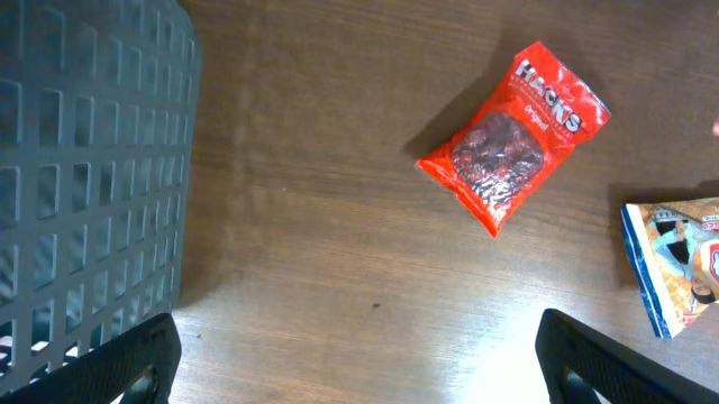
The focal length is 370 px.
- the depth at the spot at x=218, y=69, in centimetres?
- 37.7 centimetres
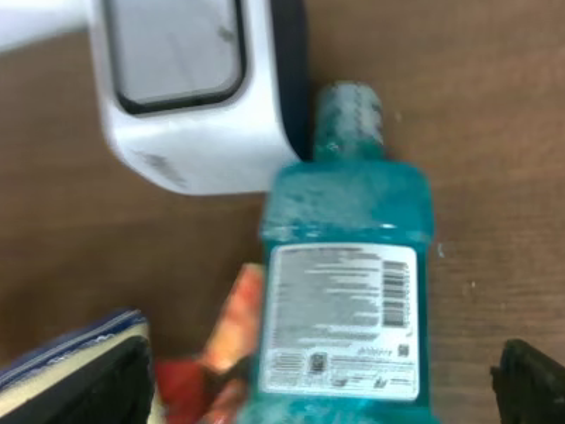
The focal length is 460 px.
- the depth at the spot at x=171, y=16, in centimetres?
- 20.4 centimetres
